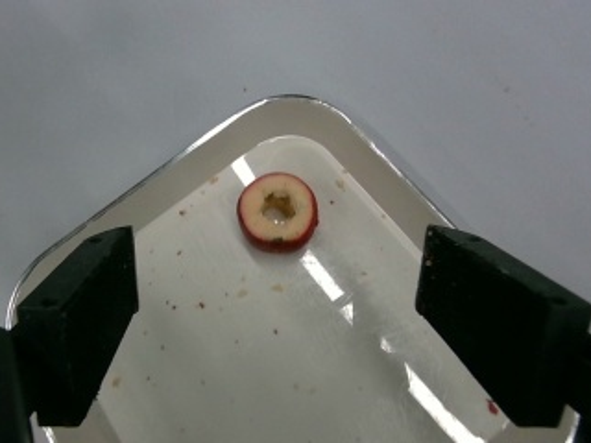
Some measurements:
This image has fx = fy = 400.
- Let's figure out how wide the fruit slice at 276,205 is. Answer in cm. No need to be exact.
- 3 centimeters
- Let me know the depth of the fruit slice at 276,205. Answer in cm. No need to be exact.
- 15 centimeters
